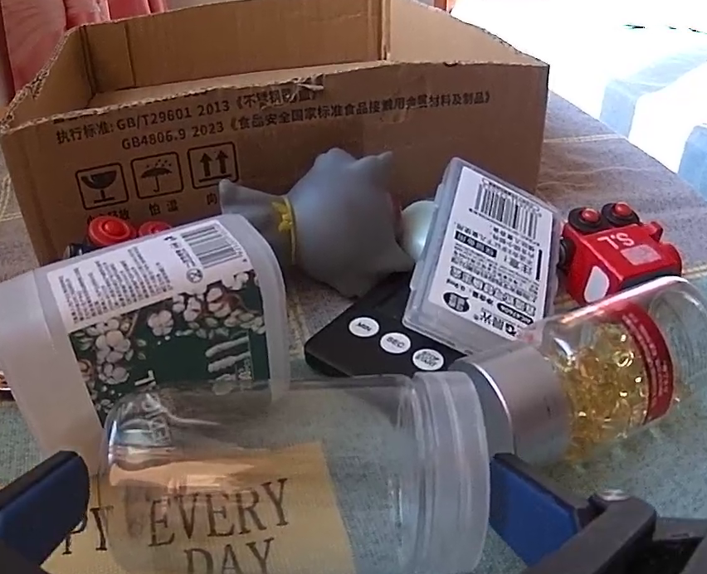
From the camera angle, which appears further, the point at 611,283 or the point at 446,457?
the point at 611,283

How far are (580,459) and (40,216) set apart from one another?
0.230 metres

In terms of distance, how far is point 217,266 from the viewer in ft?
0.546

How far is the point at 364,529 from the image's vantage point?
124mm

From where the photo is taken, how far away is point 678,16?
4.272ft

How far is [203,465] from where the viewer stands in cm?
12.2

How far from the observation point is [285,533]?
12.2 cm

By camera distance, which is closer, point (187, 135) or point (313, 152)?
point (187, 135)

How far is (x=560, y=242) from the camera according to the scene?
9.98 inches

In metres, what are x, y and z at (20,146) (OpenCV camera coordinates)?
(-0.132, -0.058, 0.218)

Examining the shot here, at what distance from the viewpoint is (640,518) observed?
0.085 meters

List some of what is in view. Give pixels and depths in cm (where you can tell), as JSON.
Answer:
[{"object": "red toy train", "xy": [611, 253], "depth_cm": 23.4}, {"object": "white floral container", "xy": [147, 319], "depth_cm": 15.6}, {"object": "grey toy", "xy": [338, 220], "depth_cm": 23.5}, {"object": "clear glass jar", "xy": [296, 477]}, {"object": "open cardboard box", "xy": [280, 120], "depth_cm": 24.8}, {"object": "clear labelled case", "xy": [487, 261]}]

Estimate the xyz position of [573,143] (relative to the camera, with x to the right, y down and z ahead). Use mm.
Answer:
(150, -97, 393)

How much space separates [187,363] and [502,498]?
0.306ft

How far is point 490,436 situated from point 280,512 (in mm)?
62

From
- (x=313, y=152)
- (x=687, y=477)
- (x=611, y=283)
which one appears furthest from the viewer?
(x=313, y=152)

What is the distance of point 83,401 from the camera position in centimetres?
15.5

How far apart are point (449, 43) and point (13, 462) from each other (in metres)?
0.338
